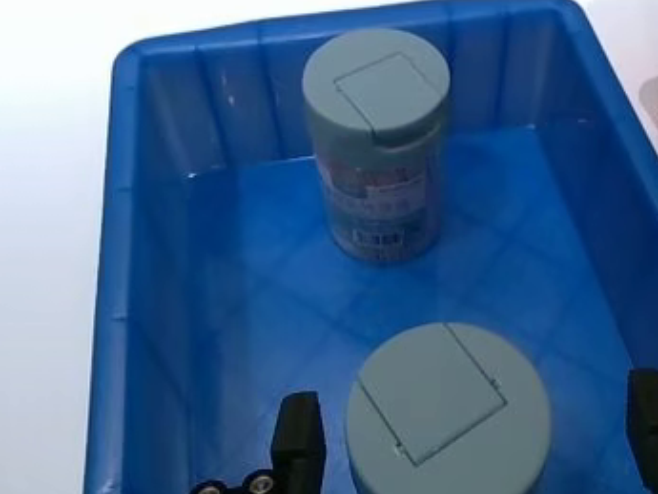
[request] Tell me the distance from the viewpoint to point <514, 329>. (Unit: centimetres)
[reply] The camera is 27.1 centimetres from point <514, 329>.
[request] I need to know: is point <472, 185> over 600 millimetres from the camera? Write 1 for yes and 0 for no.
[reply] 0
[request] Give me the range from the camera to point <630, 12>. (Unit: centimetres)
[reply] I'd estimate 37.8 centimetres.
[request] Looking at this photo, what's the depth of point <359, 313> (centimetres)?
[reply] 28.0 centimetres from the camera.
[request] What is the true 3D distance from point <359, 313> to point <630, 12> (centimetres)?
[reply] roughly 23.4 centimetres
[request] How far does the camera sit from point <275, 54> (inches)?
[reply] It's roughly 10.9 inches from the lens.
